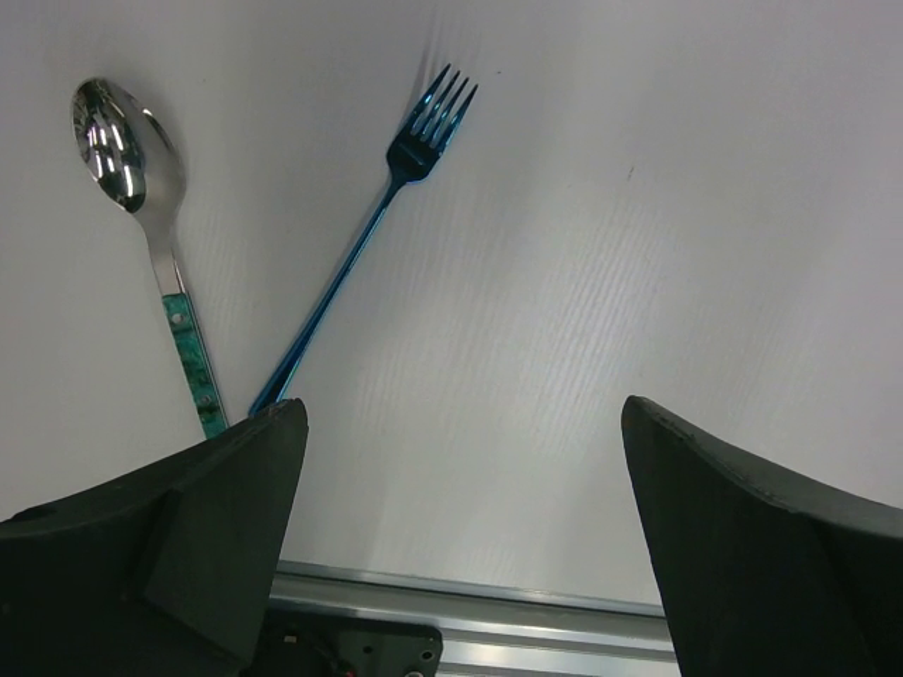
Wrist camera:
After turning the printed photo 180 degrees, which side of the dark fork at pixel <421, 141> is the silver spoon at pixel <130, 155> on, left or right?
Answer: right
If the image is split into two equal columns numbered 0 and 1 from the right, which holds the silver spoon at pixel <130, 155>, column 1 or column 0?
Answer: column 1
